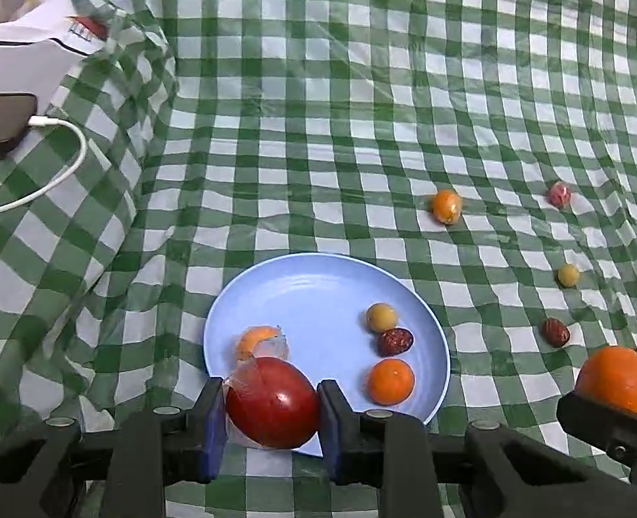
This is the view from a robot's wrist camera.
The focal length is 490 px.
Which is the closer of the two, the blue plate near (x=290, y=293) or the wrapped red fruit near (x=271, y=402)? Answer in a sentence.
=> Looking at the blue plate near (x=290, y=293) and the wrapped red fruit near (x=271, y=402), what sits nearer the lens is the wrapped red fruit.
Tell me how far into the scene the surface at (x=146, y=164) sits, measured from the camera. Answer in a sentence.
=> The depth of the surface at (x=146, y=164) is 55.6 centimetres.
How far is the checked cloth near (x=421, y=30) from me, looking through this camera? Answer in a sentence.
=> The camera sees the checked cloth near (x=421, y=30) at a depth of 66.1 centimetres.
Need the closer of the surface at (x=295, y=301) and the surface at (x=86, y=473) to the camera. Answer in a sentence.
=> For the surface at (x=295, y=301) versus the surface at (x=86, y=473), closer to the camera is the surface at (x=86, y=473).
For this image, determine the depth of the surface at (x=565, y=176). Answer in a sentence.
=> The distance between the lens and the surface at (x=565, y=176) is 64.9 centimetres.
